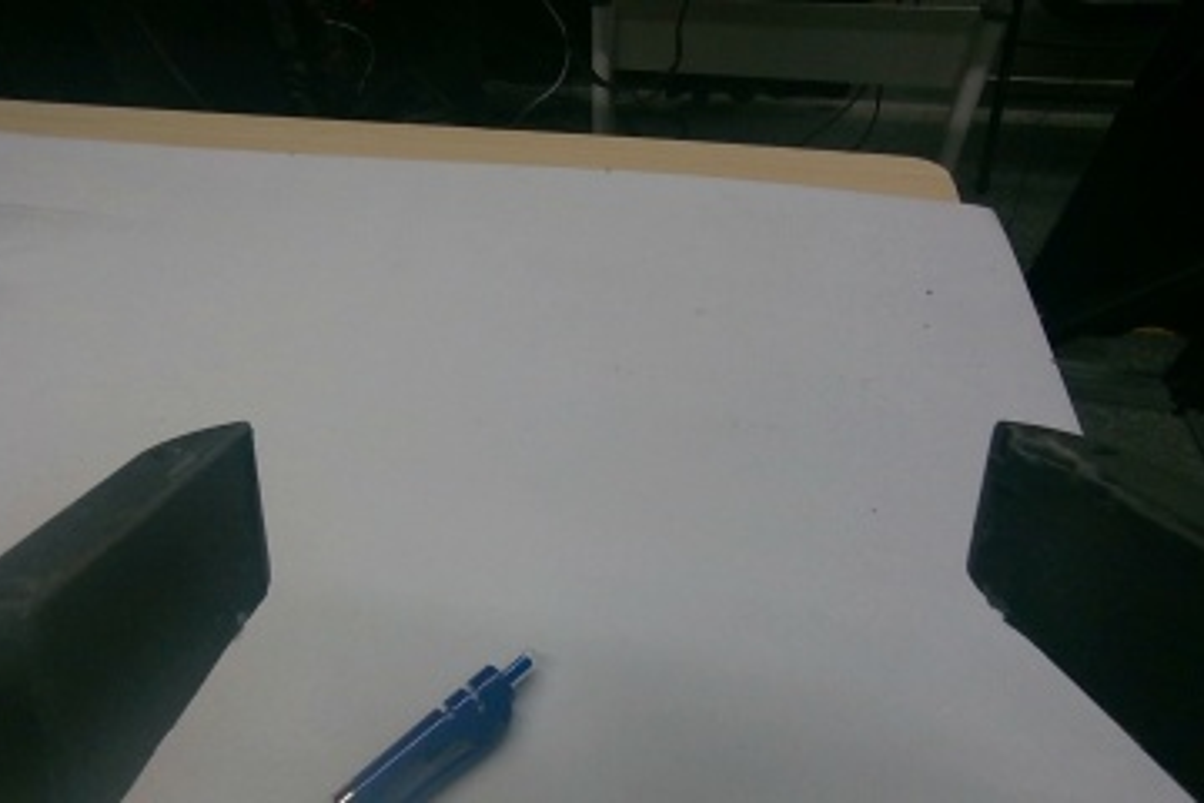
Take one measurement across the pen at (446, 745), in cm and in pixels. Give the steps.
True size ≈ 1.3 cm
Endpoints: (425, 720), (460, 761)
Apparent size = sqrt((460 - 425)^2 + (761 - 720)^2) = 54 px
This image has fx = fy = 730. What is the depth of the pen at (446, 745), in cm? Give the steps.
Depth = focal length * true size / apparent size = 730 * 1.3 / 54 = 17.6 cm
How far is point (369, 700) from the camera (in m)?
0.197
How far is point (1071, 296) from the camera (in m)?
1.144
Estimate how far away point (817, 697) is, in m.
0.192
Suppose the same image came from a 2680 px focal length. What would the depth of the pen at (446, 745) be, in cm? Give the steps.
Depth = focal length * true size / apparent size = 2680 * 1.3 / 54 = 64.5 cm
